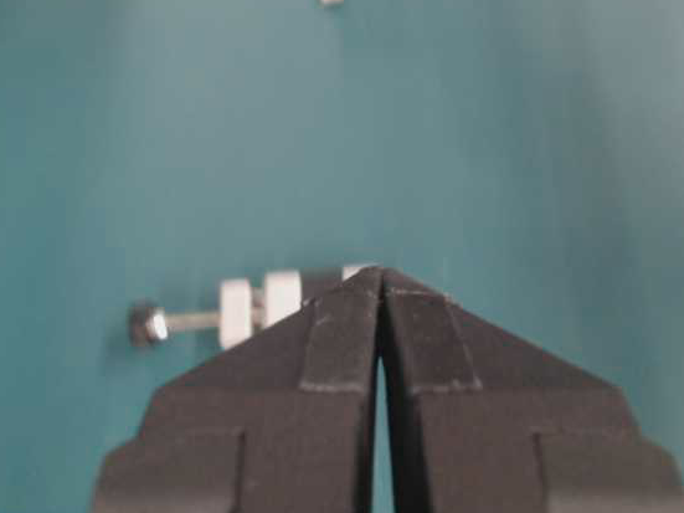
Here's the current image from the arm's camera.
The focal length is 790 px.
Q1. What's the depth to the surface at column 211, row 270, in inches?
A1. 13.5 inches

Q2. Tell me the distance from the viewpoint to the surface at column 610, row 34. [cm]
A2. 38.1 centimetres

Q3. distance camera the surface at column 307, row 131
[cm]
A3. 37.1 centimetres

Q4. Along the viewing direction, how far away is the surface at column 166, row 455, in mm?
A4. 88 millimetres

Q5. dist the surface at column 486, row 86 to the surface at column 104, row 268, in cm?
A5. 19.4 centimetres

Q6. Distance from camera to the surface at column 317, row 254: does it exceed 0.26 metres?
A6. Yes

